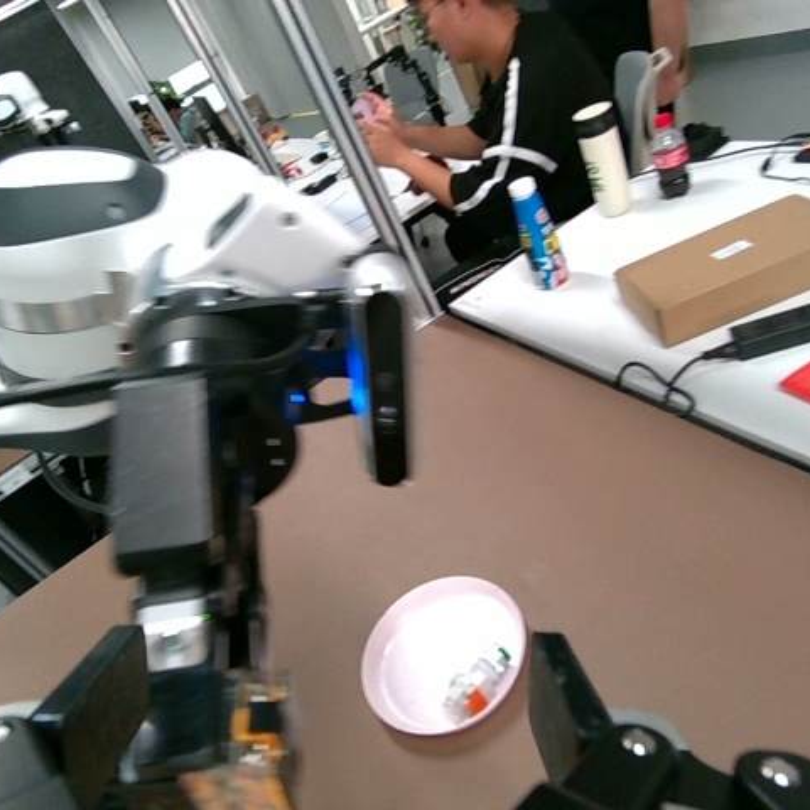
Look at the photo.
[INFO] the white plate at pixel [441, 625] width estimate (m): 0.187
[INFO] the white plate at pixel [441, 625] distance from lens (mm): 733
